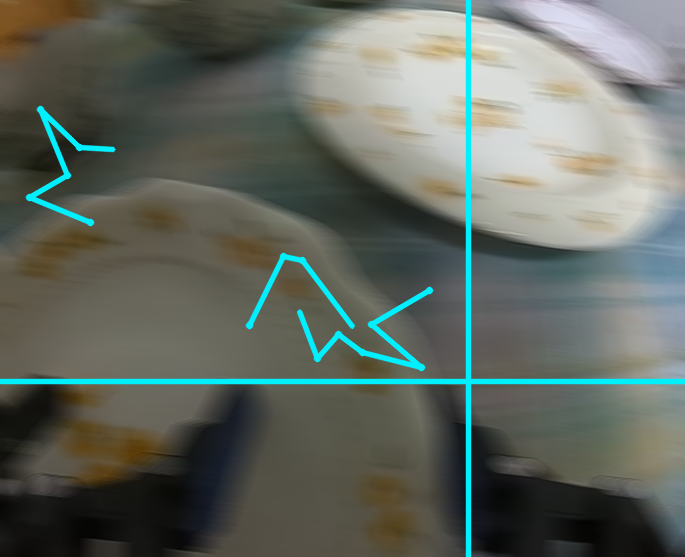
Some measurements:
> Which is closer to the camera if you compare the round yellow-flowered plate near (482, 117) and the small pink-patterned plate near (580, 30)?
the round yellow-flowered plate
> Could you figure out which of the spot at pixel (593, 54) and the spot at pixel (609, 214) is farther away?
the spot at pixel (593, 54)
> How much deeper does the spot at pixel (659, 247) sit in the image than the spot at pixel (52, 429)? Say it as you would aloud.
five centimetres
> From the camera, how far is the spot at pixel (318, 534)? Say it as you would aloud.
ten centimetres
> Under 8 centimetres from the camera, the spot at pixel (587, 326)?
no
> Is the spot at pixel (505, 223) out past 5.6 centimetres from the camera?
yes
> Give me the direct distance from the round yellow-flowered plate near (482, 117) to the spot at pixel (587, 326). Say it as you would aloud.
thirteen centimetres
